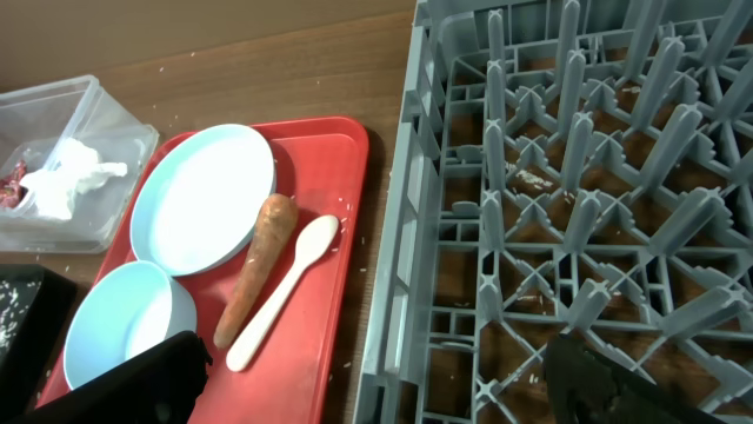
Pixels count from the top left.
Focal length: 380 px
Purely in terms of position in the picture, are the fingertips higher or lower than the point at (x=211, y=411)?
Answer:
In the picture, the fingertips appear higher than the point at (x=211, y=411).
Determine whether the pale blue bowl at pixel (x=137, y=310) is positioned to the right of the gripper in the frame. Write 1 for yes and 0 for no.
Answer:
0
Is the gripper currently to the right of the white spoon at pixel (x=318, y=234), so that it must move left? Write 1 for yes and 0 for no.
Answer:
1
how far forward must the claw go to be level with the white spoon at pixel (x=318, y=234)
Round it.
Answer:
24 centimeters or so.
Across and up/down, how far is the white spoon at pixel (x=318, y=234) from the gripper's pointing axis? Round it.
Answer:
To center the white spoon at pixel (x=318, y=234) on the tool axis, the gripper moves 5 centimeters left and 10 centimeters down.
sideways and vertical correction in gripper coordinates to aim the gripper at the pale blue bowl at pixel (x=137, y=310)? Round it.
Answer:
It's 24 centimeters left and 18 centimeters down in the gripper's frame.
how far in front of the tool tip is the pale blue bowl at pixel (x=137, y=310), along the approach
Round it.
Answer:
23 centimeters forward.
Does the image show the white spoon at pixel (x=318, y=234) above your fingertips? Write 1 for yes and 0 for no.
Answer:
1.
